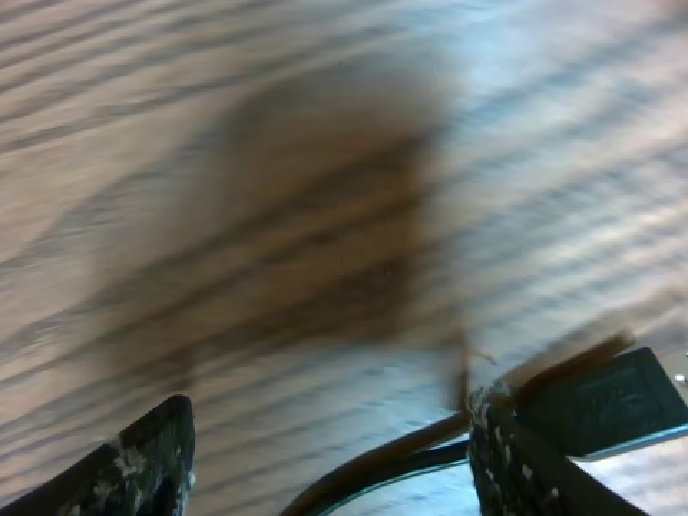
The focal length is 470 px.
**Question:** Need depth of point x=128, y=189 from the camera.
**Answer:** roughly 95 mm

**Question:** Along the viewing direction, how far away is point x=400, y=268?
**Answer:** roughly 97 mm

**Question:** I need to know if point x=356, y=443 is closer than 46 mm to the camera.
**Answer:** no

